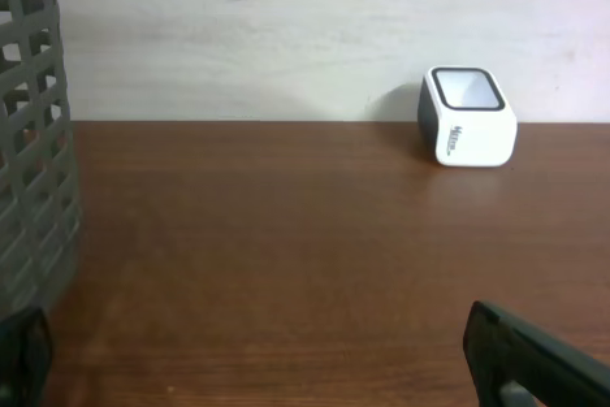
Give your best guess for how wide the white glowing scanner at 466,118 is. (Unit: inches)
Answer: 4.4 inches.
